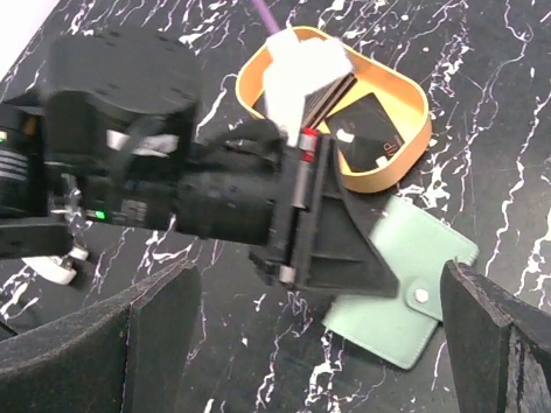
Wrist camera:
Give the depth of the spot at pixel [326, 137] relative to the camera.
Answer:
31.1 centimeters
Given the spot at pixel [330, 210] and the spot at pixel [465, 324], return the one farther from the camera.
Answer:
the spot at pixel [330, 210]
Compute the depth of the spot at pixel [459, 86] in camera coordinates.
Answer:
44.2 centimeters
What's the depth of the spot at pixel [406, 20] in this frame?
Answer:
49.6 centimeters
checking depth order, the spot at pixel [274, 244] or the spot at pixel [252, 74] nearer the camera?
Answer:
the spot at pixel [274, 244]
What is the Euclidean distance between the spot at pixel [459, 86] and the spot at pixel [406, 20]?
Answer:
10.1 centimeters
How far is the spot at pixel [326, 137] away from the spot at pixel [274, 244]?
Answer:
7.3 centimeters
